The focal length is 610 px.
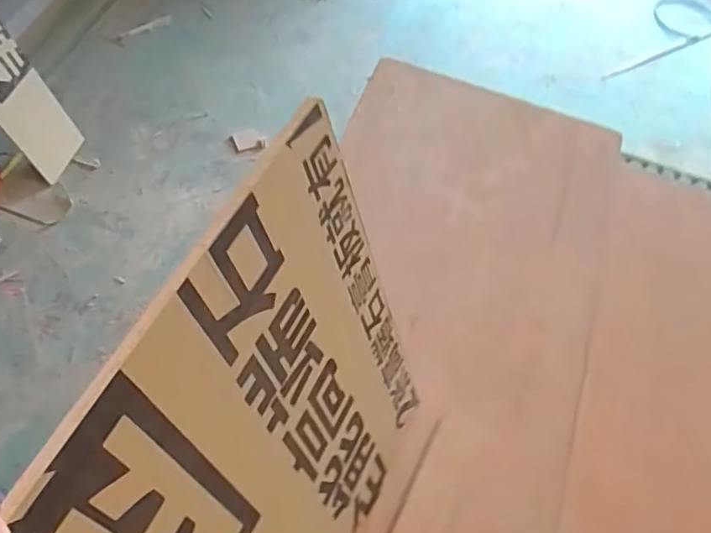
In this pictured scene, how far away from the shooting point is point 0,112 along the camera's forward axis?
1.375 m

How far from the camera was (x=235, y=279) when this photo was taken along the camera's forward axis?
1.220ft

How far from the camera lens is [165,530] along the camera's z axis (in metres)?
0.358

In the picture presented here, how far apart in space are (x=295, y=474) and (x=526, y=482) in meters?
0.320

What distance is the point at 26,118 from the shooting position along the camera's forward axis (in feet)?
4.631

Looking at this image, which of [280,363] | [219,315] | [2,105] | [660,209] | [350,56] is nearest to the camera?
[219,315]

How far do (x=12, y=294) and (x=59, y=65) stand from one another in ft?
2.494

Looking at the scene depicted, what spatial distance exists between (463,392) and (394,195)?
0.277m

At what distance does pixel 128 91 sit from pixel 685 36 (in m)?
1.905

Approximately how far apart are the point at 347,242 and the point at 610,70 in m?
1.937

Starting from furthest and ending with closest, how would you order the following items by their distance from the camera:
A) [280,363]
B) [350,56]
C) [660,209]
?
[350,56] > [660,209] > [280,363]

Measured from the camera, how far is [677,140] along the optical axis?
77.53 inches

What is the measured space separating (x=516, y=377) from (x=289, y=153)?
482mm

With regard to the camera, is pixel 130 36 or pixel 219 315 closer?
pixel 219 315

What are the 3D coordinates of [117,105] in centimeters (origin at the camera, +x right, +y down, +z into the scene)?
(-69.7, -47.2, 169.0)

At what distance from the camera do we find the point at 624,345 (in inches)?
31.69

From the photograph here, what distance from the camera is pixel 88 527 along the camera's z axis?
302 millimetres

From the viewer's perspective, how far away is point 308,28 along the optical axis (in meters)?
2.038

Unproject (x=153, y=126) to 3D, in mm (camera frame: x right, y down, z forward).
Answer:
(-587, -407, 1690)

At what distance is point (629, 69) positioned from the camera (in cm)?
213.3

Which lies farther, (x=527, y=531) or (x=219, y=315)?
(x=527, y=531)

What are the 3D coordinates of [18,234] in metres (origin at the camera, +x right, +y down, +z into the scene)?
(-0.883, -0.084, 1.487)

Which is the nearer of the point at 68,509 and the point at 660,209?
the point at 68,509
